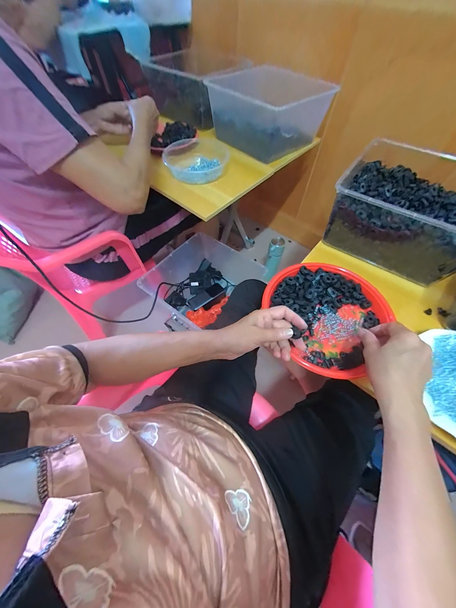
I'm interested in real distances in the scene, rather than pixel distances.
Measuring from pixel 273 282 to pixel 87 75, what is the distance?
103.7 cm

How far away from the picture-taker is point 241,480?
0.917 ft

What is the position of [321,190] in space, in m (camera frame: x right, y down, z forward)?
(0.468, -0.569, 1.073)

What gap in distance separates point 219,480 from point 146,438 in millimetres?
106

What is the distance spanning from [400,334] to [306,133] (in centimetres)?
71.4

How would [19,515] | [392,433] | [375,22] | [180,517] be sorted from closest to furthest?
[19,515], [180,517], [392,433], [375,22]

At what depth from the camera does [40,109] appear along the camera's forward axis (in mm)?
323

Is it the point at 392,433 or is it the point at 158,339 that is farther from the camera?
the point at 158,339

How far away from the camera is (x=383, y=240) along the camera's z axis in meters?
0.451

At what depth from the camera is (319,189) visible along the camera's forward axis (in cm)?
107.1

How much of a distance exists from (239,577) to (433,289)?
59.3 centimetres

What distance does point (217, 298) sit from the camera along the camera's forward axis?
0.730 meters

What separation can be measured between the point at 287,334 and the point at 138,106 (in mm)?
661

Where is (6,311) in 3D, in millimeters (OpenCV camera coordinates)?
(-945, 30, 910)

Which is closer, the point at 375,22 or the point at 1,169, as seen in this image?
the point at 1,169

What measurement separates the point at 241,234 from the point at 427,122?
2.537ft

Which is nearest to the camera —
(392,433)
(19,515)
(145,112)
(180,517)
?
(19,515)

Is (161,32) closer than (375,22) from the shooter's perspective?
No

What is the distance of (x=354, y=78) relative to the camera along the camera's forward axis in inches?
28.18

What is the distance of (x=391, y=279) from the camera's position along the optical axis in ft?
1.589

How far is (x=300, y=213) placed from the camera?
3.940 feet

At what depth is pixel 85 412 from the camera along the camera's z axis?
25.2 centimetres

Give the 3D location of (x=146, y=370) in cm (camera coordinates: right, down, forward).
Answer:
(-12.8, 10.3, 33.4)
